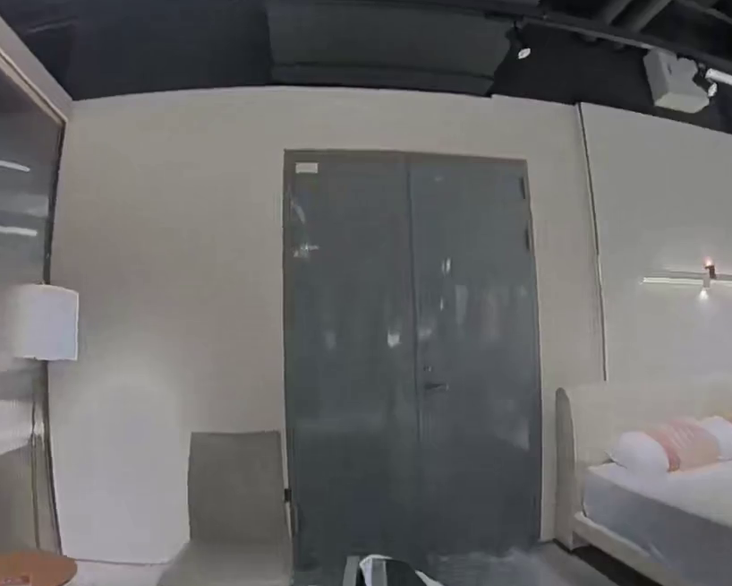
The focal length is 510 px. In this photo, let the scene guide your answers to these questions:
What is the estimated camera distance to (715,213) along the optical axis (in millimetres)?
3076

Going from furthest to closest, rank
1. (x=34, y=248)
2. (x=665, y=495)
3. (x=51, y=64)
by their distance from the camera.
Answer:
1. (x=51, y=64)
2. (x=34, y=248)
3. (x=665, y=495)

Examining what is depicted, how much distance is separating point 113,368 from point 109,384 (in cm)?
9.0

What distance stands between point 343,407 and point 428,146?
1.57 metres

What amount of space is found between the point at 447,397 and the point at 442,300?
53.5 centimetres

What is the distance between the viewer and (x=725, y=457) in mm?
2182

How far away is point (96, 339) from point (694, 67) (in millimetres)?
4381

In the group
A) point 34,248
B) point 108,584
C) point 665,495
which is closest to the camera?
point 665,495

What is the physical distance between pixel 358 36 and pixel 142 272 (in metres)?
1.71

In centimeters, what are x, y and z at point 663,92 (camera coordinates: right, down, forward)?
(209.7, -148.1, 308.3)

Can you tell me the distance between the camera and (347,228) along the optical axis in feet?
9.19

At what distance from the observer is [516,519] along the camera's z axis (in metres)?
2.67

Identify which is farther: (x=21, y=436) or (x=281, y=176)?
(x=281, y=176)

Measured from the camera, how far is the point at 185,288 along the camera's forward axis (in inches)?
104.43

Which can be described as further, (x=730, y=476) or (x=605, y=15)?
(x=605, y=15)

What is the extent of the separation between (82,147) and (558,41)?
3.20 metres

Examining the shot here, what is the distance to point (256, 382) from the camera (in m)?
2.62

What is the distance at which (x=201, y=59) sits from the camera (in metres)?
2.88

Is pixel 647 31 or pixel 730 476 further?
pixel 647 31

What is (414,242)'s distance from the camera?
9.289 ft

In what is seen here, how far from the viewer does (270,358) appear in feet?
8.69

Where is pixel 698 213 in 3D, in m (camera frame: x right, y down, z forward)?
(2.308, -0.606, 3.056)

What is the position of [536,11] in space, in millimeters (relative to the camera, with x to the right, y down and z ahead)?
(813, -1393, 2177)
